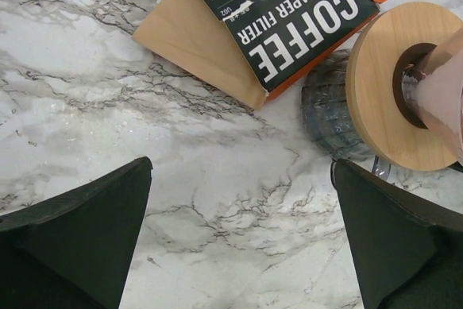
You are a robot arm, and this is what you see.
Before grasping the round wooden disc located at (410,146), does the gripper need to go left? No.
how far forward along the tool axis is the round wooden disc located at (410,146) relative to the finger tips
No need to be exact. 4 cm.
